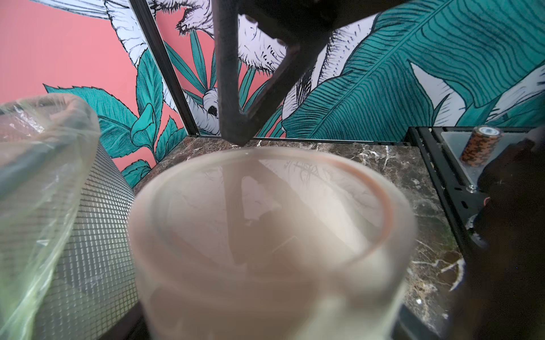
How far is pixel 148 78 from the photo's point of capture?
59.8 centimetres

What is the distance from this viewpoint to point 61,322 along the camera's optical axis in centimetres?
12.2

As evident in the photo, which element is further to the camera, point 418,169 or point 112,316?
point 418,169

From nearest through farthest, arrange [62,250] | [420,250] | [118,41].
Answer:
[62,250]
[420,250]
[118,41]

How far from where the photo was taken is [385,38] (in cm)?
42.3

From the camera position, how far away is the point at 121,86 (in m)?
0.53

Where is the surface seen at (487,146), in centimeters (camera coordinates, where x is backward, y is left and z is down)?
(-35.8, -41.4, -3.2)

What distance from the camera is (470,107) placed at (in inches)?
17.84

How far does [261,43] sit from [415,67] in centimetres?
37.5

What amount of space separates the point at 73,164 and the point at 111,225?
0.214 feet

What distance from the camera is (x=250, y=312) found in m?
0.06

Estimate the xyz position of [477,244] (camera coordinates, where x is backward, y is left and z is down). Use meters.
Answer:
(-0.276, -0.303, 0.108)

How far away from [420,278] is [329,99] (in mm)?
423

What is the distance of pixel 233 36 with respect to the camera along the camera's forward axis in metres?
0.09

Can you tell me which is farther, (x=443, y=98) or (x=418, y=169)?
(x=443, y=98)

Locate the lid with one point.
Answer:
(265, 220)

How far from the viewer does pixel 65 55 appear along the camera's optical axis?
1.380ft

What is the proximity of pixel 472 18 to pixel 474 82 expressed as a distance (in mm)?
126
